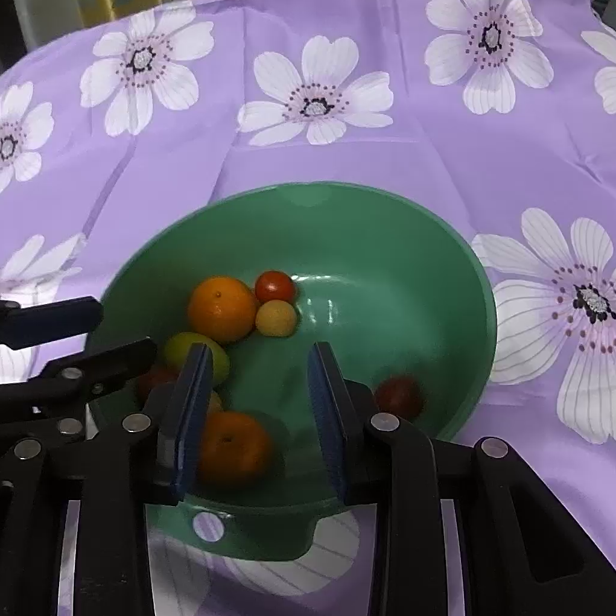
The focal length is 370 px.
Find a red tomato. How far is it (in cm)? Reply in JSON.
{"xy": [272, 285], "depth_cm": 25.2}
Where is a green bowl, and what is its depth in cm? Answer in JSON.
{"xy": [390, 282], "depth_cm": 23.6}
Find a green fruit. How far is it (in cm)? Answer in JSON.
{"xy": [172, 345], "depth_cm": 22.1}
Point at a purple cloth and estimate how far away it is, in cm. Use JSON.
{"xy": [476, 95], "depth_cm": 47.2}
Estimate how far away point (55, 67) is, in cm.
54.7
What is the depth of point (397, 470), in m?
0.062
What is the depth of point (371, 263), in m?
0.242
